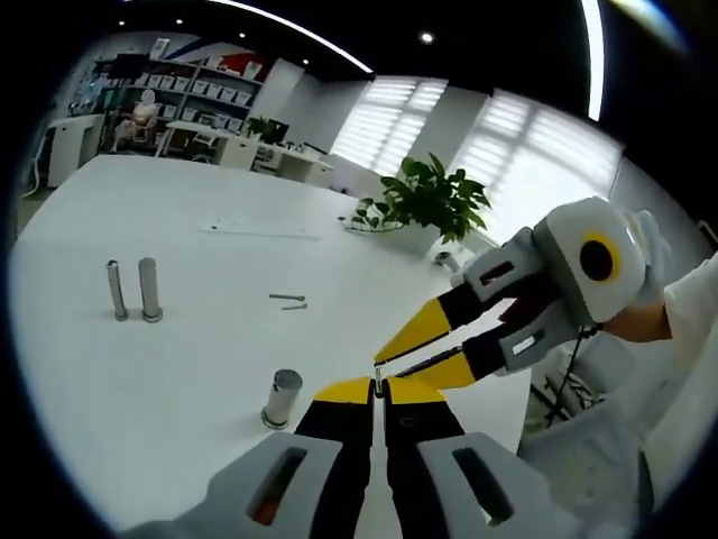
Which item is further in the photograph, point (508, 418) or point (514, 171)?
point (514, 171)

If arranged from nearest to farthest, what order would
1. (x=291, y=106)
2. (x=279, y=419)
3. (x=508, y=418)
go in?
(x=279, y=419) < (x=508, y=418) < (x=291, y=106)

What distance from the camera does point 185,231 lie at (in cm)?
30.4

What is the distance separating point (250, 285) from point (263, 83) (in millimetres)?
5229

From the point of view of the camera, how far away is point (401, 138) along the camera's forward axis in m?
2.939

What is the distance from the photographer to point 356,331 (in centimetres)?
32.3

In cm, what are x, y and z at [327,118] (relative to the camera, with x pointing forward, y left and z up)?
(394.1, 96.9, 310.4)

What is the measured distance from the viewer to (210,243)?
0.320m

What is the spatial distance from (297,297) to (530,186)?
8.289ft

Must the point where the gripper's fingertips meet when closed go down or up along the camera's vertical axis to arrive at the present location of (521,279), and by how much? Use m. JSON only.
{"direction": "up", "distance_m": 0.055}

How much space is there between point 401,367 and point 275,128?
361.0 centimetres

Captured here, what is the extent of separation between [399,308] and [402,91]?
12.715 feet

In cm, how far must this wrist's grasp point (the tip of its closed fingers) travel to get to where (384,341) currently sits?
22.1

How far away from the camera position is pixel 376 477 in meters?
0.149

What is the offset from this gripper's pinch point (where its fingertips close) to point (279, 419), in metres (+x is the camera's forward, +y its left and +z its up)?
(0.035, 0.079, -0.056)

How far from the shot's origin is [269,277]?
1.082ft

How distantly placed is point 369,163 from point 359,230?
2934 millimetres

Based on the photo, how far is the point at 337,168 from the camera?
3.604 meters

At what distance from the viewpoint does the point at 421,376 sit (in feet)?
0.385

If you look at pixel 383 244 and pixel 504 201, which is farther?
pixel 504 201

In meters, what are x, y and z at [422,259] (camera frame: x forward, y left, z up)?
(0.837, -0.167, 0.050)

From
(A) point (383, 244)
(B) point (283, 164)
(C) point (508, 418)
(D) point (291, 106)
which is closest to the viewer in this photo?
(C) point (508, 418)

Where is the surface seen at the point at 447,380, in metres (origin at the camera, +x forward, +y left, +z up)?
(0.114, -0.038, -0.057)

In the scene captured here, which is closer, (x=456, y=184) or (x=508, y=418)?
(x=508, y=418)

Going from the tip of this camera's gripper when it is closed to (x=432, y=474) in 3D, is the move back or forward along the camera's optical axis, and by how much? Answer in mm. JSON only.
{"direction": "back", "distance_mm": 73}

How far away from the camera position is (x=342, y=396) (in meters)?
0.088

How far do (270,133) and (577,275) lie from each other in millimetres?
3614
